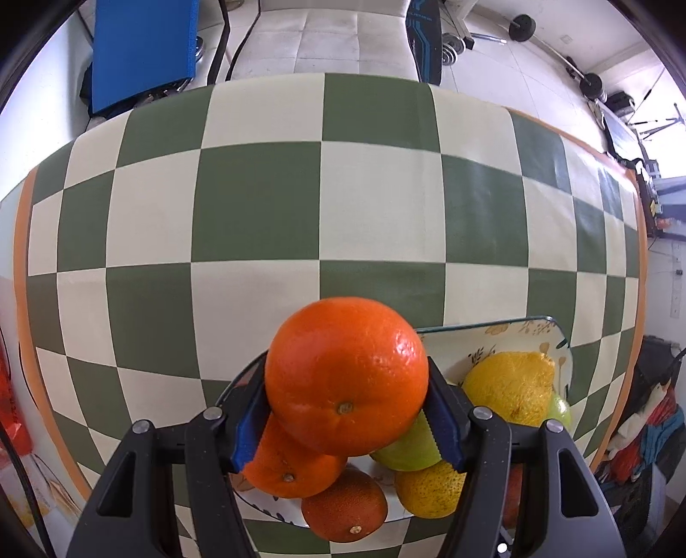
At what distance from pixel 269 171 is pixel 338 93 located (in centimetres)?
7.4

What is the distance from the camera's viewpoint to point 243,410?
73 millimetres

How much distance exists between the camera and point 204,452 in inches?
2.08

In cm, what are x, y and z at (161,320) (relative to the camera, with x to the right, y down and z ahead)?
(-11.9, 1.8, 13.9)

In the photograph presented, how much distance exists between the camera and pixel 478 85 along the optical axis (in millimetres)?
869

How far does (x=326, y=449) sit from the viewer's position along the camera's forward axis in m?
0.079

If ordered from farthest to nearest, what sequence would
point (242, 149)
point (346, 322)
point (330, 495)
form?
point (242, 149), point (330, 495), point (346, 322)

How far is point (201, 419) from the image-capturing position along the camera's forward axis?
2.57 inches

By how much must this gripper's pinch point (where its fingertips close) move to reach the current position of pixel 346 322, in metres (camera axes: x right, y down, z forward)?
(0.001, -0.025, -0.048)

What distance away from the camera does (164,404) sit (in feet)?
0.469

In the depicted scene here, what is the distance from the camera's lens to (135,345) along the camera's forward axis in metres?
0.137

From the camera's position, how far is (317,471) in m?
0.102

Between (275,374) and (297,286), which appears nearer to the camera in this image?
(275,374)

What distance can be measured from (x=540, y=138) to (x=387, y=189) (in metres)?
0.176

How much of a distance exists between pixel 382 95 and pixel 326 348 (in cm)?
16.9

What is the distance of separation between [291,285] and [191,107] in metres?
0.149

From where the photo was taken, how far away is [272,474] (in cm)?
9.8

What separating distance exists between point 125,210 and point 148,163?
0.036 meters

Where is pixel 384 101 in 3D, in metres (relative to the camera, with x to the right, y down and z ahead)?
(0.027, -0.129, 0.144)

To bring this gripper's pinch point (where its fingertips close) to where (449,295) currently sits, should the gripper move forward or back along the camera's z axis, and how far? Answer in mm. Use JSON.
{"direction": "forward", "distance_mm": 30}

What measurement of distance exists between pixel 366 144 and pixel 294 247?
0.079 meters

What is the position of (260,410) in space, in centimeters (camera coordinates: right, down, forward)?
(-3.0, 4.3, 8.4)

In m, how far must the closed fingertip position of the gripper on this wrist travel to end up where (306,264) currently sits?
0.058

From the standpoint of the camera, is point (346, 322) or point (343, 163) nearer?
point (346, 322)

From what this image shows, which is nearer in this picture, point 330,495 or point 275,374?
point 275,374

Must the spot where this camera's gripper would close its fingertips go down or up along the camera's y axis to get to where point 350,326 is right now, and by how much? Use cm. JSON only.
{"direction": "up", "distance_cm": 2.4}

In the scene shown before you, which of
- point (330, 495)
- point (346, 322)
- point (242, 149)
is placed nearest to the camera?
point (346, 322)
